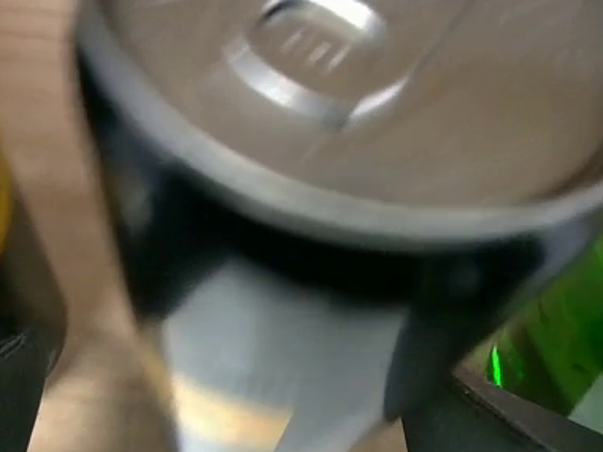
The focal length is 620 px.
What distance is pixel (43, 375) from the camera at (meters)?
0.14 m.
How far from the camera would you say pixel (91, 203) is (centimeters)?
21 cm.
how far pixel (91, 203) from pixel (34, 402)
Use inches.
3 in.
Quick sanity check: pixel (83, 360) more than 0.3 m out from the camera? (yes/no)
No.
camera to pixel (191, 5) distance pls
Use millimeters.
56 mm.
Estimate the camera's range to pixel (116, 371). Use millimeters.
176 mm.
